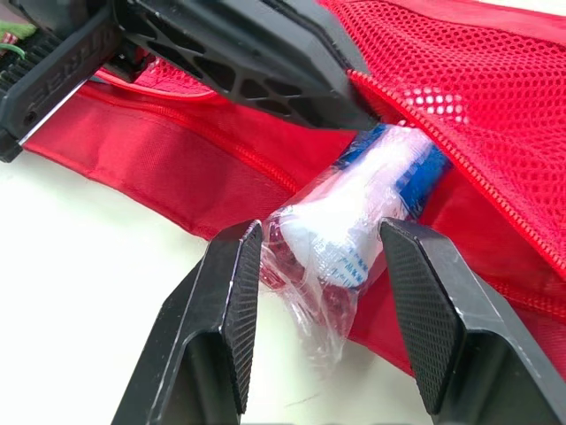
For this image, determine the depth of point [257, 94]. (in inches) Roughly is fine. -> around 4 in
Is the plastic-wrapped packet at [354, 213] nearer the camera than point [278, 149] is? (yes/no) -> yes
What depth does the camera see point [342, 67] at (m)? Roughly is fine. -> around 0.09 m
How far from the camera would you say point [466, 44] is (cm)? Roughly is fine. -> around 15 cm
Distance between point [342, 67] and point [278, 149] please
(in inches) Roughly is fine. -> around 3 in
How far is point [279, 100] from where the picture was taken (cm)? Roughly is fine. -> around 10 cm
